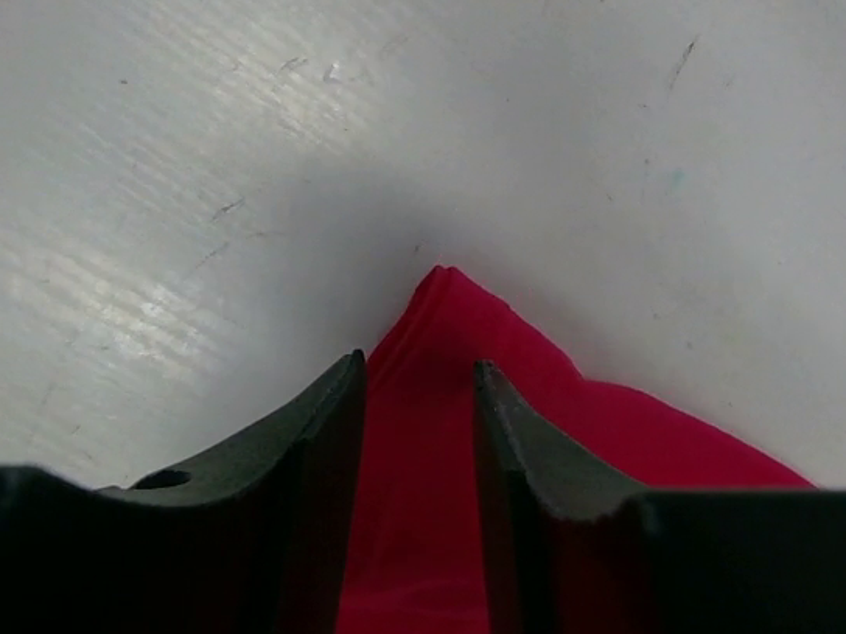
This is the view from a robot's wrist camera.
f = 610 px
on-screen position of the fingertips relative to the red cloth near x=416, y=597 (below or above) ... above
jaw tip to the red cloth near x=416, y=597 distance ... 7.8 cm
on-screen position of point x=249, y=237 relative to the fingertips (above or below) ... above
